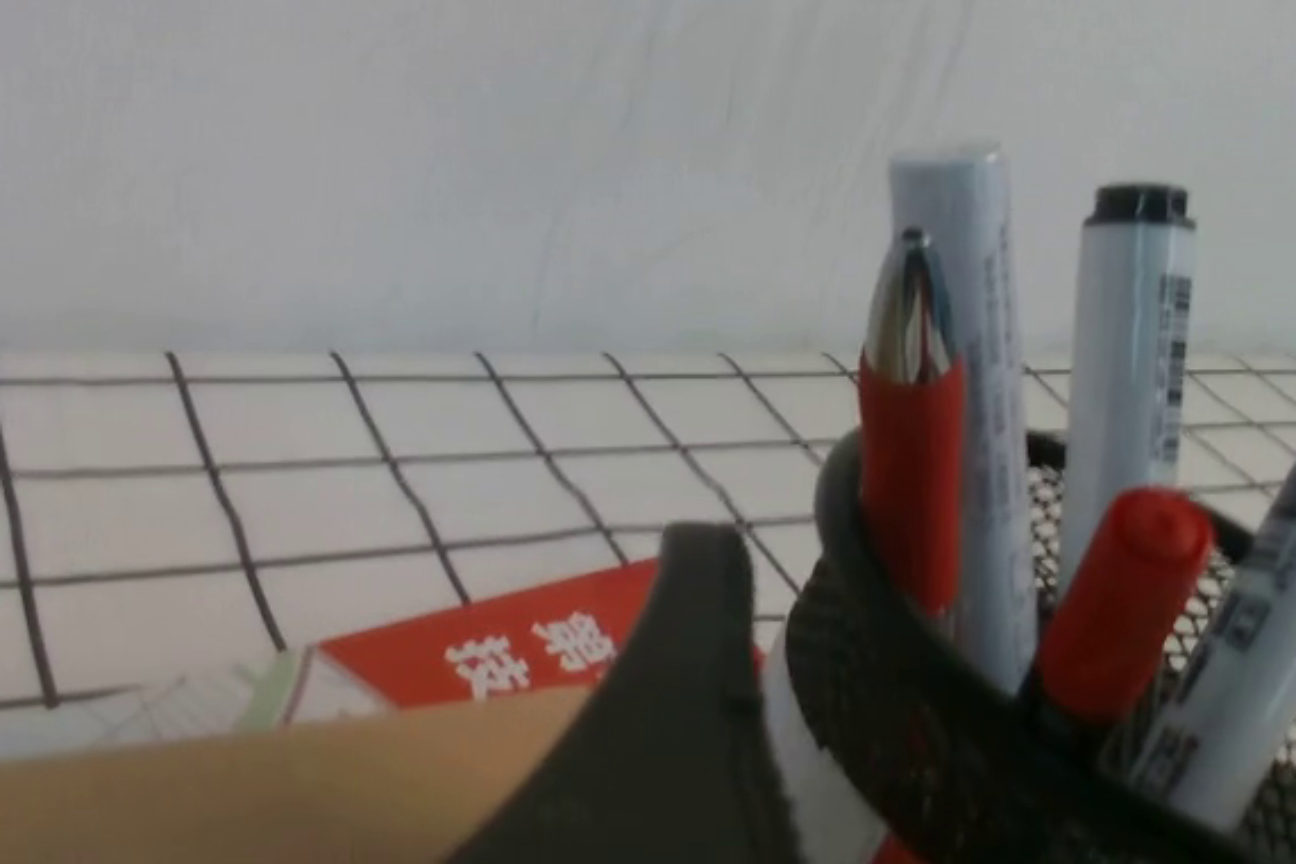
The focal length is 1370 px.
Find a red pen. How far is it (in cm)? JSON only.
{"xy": [915, 459], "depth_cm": 16.0}
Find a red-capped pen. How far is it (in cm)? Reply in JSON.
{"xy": [1111, 604], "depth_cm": 14.7}
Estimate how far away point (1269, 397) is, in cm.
60.2
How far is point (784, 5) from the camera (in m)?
0.432
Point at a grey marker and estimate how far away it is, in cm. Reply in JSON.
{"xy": [992, 388], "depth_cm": 18.5}
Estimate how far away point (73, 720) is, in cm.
25.9
